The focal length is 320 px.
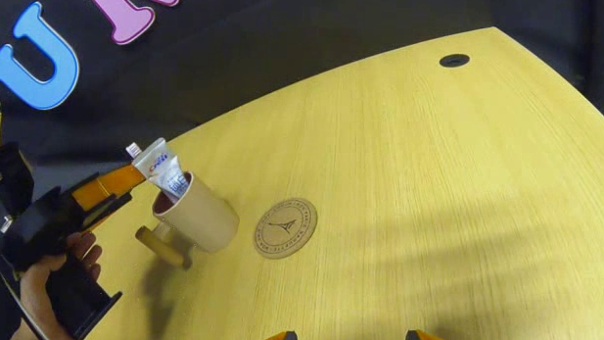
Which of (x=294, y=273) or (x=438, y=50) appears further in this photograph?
(x=438, y=50)

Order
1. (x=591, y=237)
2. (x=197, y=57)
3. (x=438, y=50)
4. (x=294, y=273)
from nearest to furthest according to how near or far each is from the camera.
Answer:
(x=591, y=237)
(x=294, y=273)
(x=438, y=50)
(x=197, y=57)

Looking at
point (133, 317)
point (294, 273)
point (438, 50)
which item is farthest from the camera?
point (438, 50)

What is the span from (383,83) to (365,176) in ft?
0.806

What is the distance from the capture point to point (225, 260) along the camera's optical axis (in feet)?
1.263

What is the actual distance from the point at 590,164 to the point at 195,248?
52.0 cm

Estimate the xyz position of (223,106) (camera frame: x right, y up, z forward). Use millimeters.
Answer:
(-197, 182, 759)

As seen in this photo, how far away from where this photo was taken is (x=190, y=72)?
66.1cm

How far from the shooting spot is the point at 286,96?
67.1 centimetres

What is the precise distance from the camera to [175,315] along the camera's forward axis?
356 mm

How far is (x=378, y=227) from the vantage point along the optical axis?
1.000 ft

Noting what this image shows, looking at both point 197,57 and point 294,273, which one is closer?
point 294,273

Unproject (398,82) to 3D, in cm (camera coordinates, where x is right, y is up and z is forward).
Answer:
(16.0, 17.1, 49.9)

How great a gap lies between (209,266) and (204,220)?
2.83 inches

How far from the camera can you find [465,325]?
189 mm

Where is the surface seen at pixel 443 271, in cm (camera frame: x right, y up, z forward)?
(11.9, -9.6, 23.3)

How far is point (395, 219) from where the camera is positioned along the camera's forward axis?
0.987 feet

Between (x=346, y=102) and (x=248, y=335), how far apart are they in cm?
43.0

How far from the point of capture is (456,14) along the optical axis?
51.2cm

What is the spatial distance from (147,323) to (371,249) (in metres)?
0.353

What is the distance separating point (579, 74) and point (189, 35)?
0.844m

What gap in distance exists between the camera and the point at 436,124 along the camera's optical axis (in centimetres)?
37.8

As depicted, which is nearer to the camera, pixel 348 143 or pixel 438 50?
pixel 348 143
